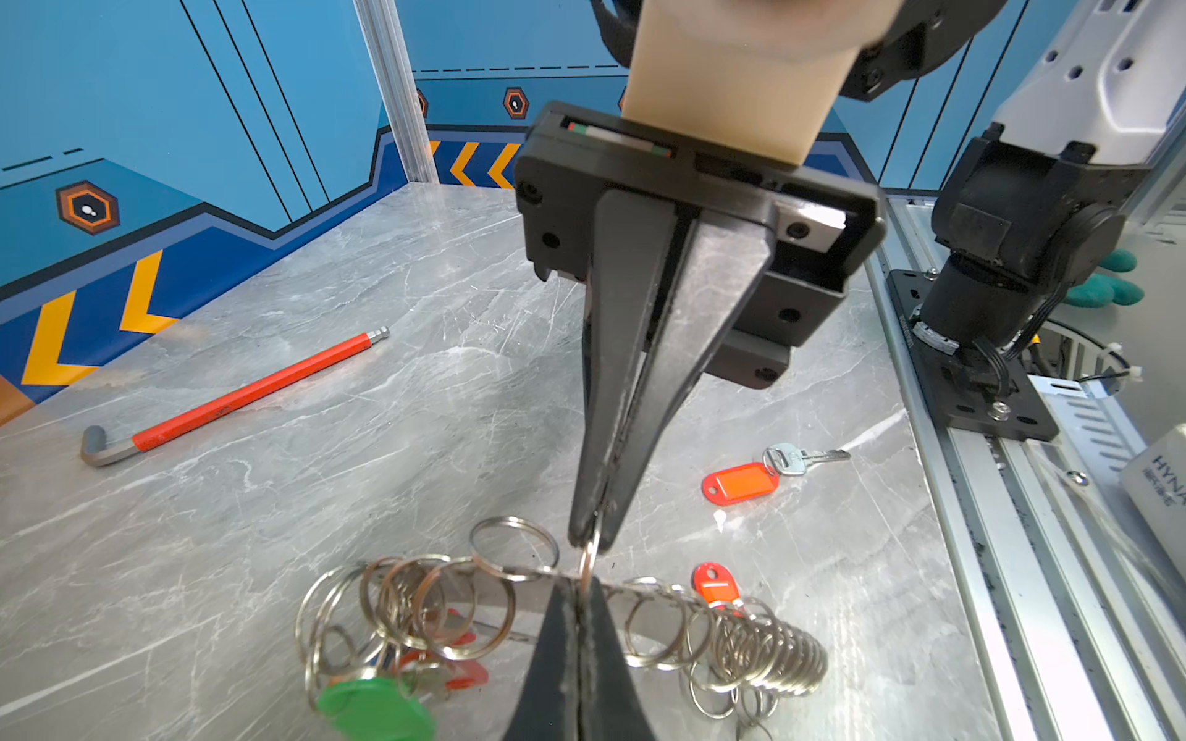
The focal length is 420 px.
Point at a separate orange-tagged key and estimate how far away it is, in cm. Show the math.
Location: (747, 482)
Edge pixels: (703, 494), (776, 474)
Apparent size = sqrt((776 - 703)^2 + (494 - 474)^2) = 76 px
Actual size: about 4.9 cm
Depth = focal length * actual size / apparent size = 420 * 4.9 / 76 = 27.1 cm
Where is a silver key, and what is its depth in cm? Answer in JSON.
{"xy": [784, 456], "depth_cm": 28.3}
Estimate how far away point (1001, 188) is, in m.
0.265
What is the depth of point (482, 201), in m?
0.650
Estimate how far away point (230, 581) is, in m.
0.244
